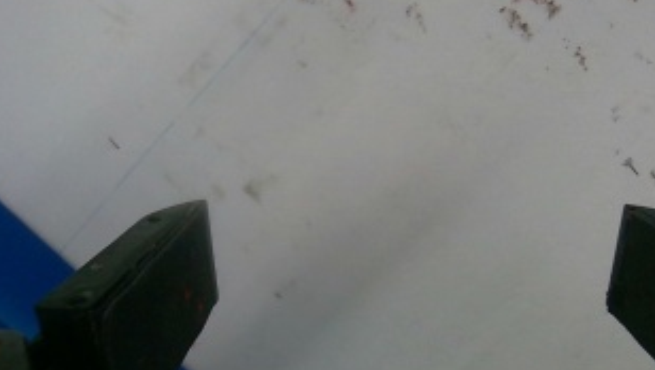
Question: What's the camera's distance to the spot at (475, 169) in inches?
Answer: 6.9

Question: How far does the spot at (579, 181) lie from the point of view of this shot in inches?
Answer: 6.7

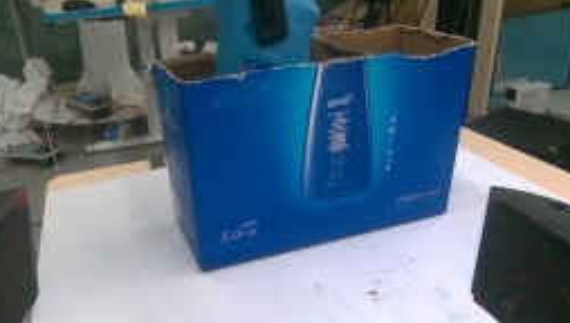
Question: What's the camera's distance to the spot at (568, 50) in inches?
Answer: 118.6

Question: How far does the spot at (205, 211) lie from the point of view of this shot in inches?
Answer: 17.2

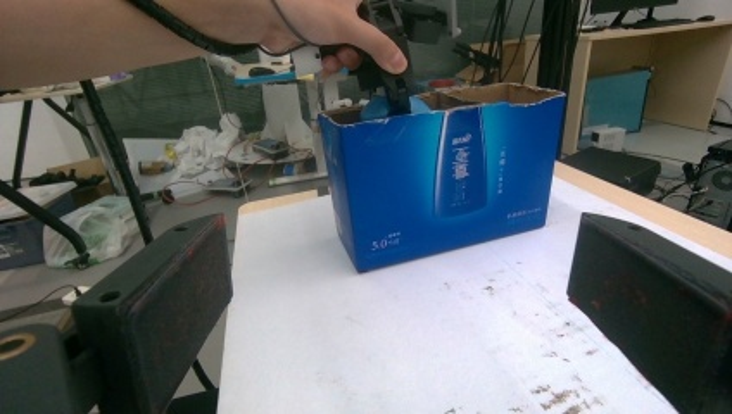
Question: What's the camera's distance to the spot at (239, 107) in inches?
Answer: 130.3

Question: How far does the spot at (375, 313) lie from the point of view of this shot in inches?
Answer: 16.2

